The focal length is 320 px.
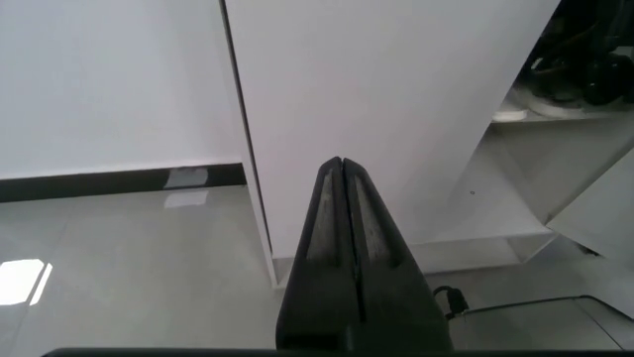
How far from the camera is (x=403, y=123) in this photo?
283mm

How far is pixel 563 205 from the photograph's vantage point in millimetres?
404

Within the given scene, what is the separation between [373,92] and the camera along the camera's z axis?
0.255m

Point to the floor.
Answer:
(120,259)

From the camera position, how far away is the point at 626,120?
0.320 m

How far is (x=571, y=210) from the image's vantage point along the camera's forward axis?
397mm

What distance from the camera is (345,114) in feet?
0.871

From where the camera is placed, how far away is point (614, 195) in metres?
0.351

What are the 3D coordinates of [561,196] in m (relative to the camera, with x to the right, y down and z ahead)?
(0.313, 0.017, 0.405)

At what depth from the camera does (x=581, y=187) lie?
376 mm
